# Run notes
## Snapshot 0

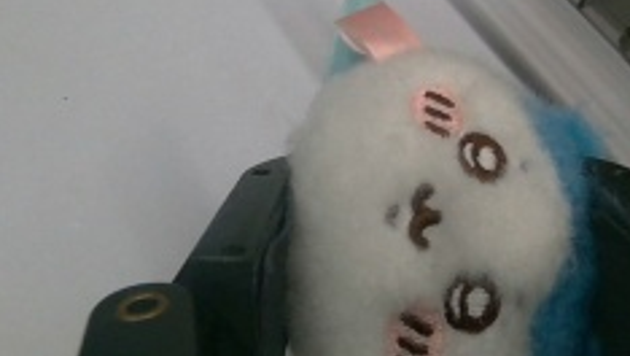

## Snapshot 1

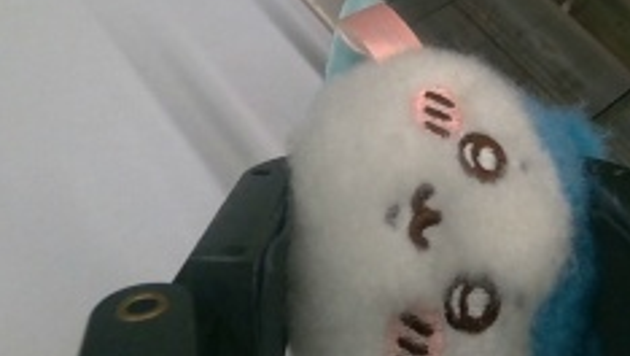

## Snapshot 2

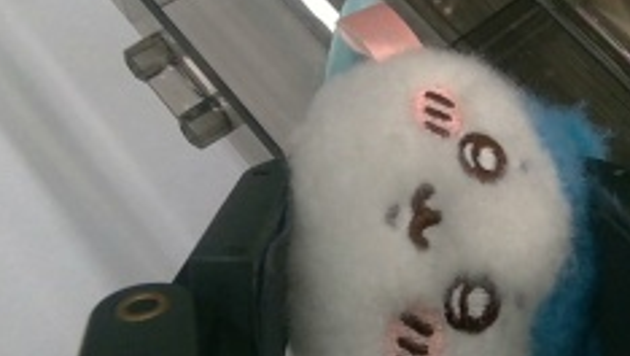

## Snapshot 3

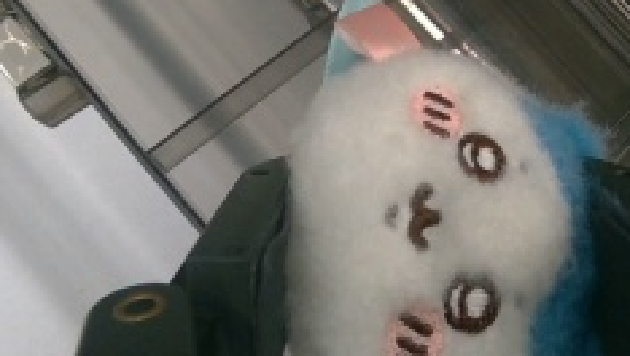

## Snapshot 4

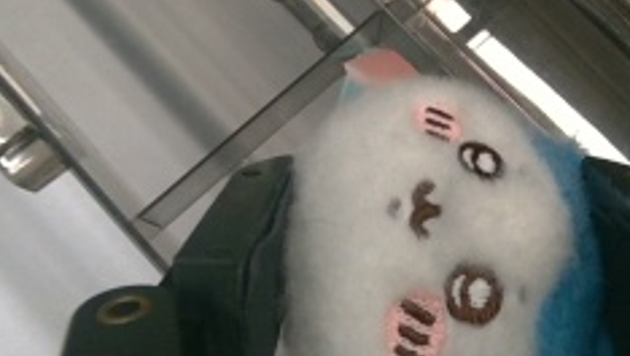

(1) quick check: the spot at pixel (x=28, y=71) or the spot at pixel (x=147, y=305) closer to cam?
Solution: Looks like the spot at pixel (x=147, y=305).
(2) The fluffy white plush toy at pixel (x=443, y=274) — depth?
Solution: Its depth is about 6.6 cm.
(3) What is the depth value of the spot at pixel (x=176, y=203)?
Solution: About 11.7 cm.
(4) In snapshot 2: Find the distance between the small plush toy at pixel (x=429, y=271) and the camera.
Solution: Its depth is about 6.5 cm.
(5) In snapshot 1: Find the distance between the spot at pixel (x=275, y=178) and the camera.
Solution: It's roughly 8.4 cm from the lens.
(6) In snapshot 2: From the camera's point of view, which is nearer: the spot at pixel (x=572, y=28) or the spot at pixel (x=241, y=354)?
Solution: It looks like the spot at pixel (x=241, y=354) is nearer.
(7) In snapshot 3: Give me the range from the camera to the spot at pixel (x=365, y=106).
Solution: Estimated at 7.5 cm.
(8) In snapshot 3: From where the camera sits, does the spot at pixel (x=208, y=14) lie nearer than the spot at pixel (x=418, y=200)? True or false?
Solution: False
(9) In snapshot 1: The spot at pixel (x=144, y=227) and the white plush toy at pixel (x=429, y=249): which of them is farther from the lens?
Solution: That would be the spot at pixel (x=144, y=227).
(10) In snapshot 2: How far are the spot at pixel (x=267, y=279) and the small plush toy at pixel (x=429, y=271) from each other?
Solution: Approximately 1.9 cm.
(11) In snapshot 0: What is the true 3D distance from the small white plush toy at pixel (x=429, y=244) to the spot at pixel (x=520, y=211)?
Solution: Roughly 1.2 cm.
